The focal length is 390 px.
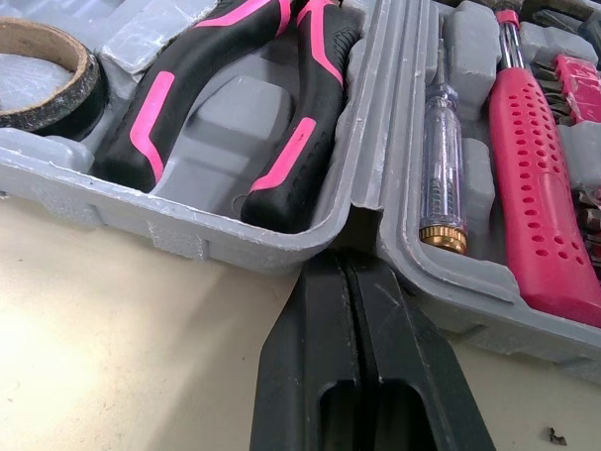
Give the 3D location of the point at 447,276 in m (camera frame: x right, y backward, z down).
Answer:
(0.031, -0.081, 0.011)

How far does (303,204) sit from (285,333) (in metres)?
0.030

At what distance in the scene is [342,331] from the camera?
0.207 feet

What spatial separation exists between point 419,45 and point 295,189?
8.5 cm

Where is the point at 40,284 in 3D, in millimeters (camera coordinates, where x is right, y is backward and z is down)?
(-57, -85, 13)

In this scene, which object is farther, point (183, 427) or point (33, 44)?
point (33, 44)

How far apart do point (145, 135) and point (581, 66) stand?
0.170 m

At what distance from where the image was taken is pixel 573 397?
9.4cm

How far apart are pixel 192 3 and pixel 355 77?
0.060 m

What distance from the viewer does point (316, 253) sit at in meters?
0.084

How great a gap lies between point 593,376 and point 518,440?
2.7 cm

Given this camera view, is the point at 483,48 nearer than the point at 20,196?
No

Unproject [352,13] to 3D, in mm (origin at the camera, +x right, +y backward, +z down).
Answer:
(20, -143, -79)

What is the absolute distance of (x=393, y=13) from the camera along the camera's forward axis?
0.474ft

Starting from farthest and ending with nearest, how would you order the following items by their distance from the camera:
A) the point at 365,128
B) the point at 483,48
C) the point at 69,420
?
the point at 483,48
the point at 365,128
the point at 69,420

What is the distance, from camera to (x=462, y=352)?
94mm

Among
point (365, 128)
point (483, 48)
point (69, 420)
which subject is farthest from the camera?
point (483, 48)

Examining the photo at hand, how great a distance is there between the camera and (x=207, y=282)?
0.091 m

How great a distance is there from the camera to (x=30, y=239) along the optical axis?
9.0 centimetres

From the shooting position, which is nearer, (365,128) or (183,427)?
(183,427)

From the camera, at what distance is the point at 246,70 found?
124mm

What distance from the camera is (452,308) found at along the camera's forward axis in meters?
0.081
